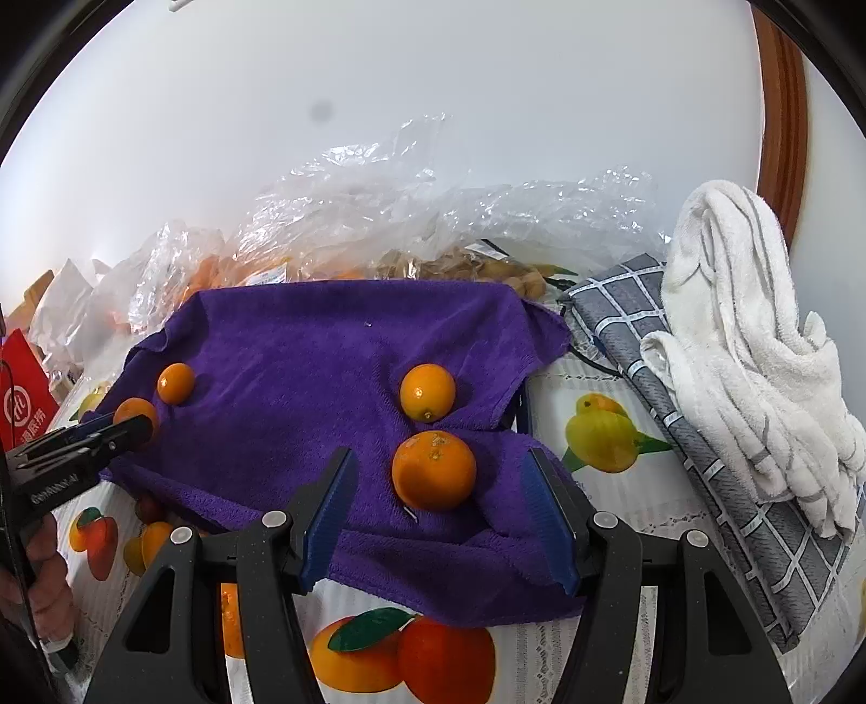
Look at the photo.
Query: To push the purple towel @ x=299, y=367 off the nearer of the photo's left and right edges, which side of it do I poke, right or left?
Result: right
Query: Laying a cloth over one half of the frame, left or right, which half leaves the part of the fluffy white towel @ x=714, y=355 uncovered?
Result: left
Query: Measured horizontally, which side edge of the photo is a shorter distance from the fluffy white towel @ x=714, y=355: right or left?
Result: right
